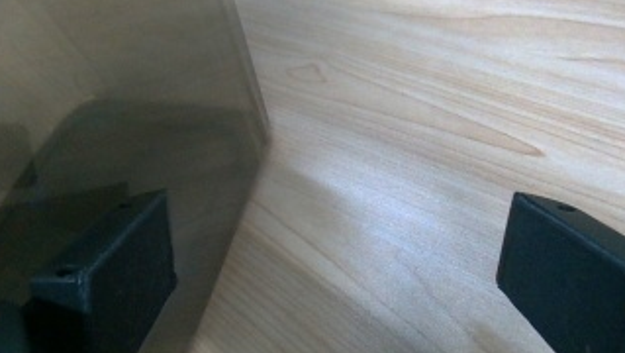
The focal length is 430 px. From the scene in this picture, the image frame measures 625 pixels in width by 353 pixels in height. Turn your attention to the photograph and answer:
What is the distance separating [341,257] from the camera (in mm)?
147

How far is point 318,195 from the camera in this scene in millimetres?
163

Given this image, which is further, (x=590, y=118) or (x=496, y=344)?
(x=590, y=118)

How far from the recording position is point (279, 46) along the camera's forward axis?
0.706 feet

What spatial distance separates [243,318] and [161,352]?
0.030 metres

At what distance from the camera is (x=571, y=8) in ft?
0.614

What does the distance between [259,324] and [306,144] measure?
0.075m

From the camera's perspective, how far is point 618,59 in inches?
6.60

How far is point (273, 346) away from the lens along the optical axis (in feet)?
0.445

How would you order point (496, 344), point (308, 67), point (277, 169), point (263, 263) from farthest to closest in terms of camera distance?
point (308, 67) > point (277, 169) > point (263, 263) > point (496, 344)

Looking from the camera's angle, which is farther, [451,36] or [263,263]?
[451,36]

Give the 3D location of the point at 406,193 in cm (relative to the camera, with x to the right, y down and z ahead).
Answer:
(3.4, 0.6, 15.5)

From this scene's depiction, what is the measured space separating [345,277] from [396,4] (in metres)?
0.140

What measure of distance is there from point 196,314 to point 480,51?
15.5 cm

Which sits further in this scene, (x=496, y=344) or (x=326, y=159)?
(x=326, y=159)

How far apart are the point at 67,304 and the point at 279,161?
12.0cm

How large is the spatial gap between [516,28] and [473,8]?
0.023m

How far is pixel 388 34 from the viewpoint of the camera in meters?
0.202

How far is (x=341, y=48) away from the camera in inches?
8.05

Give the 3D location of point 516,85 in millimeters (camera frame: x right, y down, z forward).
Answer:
(79, -35, 171)

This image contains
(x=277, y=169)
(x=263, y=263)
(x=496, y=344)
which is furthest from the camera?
(x=277, y=169)

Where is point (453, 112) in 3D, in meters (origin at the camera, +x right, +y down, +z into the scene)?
(0.055, -0.025, 0.170)

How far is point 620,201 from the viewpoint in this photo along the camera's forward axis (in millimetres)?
138
